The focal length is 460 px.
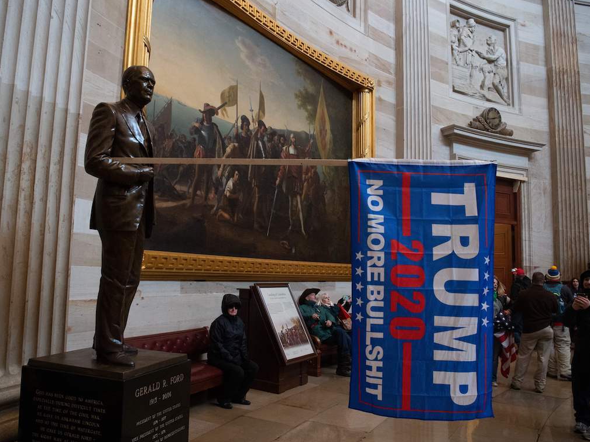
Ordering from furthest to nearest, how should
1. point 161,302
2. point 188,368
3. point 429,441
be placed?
point 161,302
point 429,441
point 188,368

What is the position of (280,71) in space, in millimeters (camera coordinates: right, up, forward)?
(-264, 2604, 8100)

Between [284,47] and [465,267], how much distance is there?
21.4ft

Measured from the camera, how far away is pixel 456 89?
12731 millimetres

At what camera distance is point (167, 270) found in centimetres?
575

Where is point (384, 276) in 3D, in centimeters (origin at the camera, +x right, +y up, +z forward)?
(52, -32, 270)

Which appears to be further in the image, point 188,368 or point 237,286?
point 237,286

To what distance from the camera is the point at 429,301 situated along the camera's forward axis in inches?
105

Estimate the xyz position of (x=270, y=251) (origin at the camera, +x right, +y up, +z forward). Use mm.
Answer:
(-410, -504, 7593)

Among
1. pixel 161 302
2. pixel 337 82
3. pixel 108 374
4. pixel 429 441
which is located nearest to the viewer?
pixel 108 374

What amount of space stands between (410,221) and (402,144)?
8.67m

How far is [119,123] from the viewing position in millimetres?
3131

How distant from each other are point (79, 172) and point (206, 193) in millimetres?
2229

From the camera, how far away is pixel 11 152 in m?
3.65

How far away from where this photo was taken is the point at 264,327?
6.39m

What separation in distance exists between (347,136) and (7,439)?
26.6ft

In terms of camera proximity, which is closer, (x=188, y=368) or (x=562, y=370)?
(x=188, y=368)

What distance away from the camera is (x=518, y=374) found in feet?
22.9

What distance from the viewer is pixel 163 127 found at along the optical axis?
19.1 feet

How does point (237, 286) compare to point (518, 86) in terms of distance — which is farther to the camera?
point (518, 86)

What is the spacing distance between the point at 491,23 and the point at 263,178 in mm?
10174

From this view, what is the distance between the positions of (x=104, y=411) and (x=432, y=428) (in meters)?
3.57

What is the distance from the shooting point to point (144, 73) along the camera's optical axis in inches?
126
